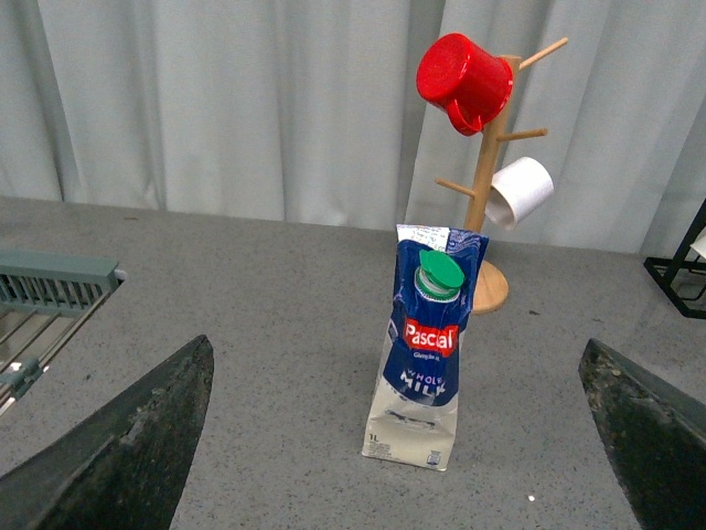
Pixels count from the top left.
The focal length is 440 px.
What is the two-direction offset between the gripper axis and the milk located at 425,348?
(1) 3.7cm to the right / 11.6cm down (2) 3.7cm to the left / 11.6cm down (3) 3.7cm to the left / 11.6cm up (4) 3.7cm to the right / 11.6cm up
1
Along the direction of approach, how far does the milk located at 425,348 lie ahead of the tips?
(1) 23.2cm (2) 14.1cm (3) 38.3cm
2
